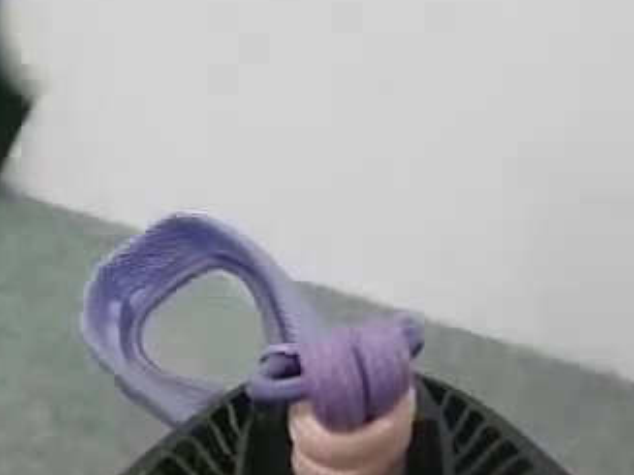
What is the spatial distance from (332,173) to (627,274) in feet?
0.605

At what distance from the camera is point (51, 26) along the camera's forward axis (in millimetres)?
596

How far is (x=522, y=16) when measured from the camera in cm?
44.6

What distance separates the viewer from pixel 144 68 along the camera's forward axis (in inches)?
22.56

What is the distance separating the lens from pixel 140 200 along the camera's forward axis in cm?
61.5

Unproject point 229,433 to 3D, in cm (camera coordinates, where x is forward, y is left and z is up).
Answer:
(11.5, 1.1, -2.5)

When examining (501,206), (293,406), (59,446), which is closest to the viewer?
(293,406)

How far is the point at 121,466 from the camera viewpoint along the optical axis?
1.325 feet

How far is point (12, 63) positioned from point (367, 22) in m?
0.270

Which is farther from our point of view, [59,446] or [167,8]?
[167,8]

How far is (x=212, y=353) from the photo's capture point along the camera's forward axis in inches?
19.28

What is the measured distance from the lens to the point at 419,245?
52.4cm

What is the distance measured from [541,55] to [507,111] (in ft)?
0.120

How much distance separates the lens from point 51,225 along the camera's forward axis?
625 mm

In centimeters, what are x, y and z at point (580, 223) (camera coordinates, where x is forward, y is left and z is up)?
(47.0, -14.5, 0.7)

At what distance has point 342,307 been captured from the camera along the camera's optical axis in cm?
54.3

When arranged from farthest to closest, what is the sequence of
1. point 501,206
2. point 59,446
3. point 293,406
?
point 501,206, point 59,446, point 293,406

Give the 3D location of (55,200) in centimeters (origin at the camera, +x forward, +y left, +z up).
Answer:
(65.3, 18.6, 2.7)

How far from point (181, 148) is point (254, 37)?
0.097m

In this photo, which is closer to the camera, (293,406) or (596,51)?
(293,406)

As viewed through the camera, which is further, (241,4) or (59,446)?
(241,4)

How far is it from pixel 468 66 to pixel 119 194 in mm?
273

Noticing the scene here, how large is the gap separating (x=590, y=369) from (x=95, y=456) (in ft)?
0.885
